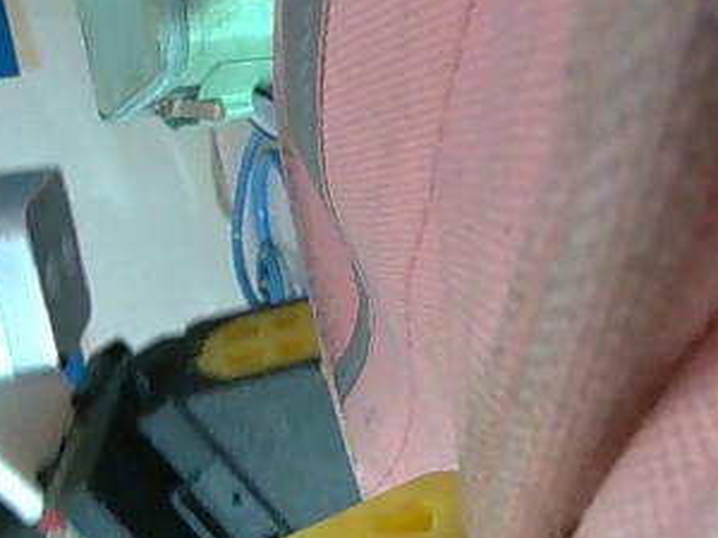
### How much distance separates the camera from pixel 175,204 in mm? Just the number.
813

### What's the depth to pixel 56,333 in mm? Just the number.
231

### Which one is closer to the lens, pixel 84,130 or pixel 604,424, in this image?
pixel 604,424

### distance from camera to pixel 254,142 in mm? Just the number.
654

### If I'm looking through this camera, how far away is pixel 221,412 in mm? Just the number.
237

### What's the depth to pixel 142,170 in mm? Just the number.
808

